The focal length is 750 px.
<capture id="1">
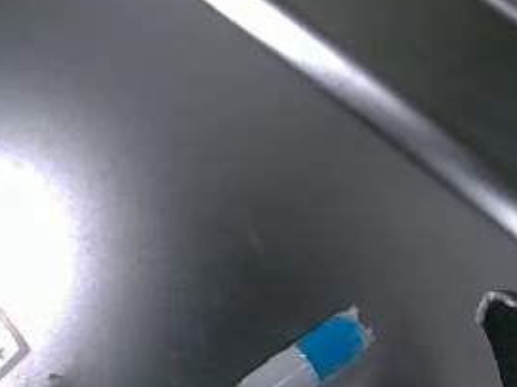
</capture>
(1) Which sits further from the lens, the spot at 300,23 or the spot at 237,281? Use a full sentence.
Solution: Comparing the spot at 237,281 with the spot at 300,23, the object at greater depth is the spot at 300,23.
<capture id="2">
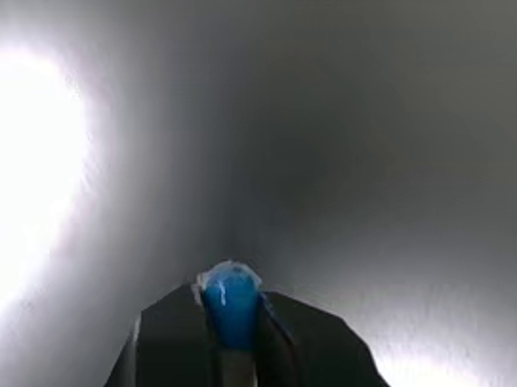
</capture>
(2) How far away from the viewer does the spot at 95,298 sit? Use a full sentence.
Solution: The z-distance from the camera to the spot at 95,298 is 11.9 centimeters.
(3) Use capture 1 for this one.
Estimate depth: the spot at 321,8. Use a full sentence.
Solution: The camera sees the spot at 321,8 at a depth of 14.9 centimeters.
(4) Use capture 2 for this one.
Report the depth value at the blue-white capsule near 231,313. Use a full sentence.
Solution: In camera coordinates, the blue-white capsule near 231,313 has a depth of 9.8 centimeters.
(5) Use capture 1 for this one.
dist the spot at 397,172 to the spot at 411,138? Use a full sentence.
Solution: As the crow flies, the spot at 397,172 to the spot at 411,138 is 0.8 centimeters.
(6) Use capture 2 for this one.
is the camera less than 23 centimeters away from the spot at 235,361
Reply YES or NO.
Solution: YES.
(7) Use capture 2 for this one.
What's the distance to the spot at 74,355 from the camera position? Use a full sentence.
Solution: Along the camera's viewing axis, the spot at 74,355 is 11.5 centimeters out.
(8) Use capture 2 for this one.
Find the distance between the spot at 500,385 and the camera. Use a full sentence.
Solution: The distance between the camera and the spot at 500,385 comes out to 11.7 centimeters.
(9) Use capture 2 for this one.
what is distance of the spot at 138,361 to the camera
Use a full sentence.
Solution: The estimated depth of the spot at 138,361 from the camera is 7.3 centimeters.
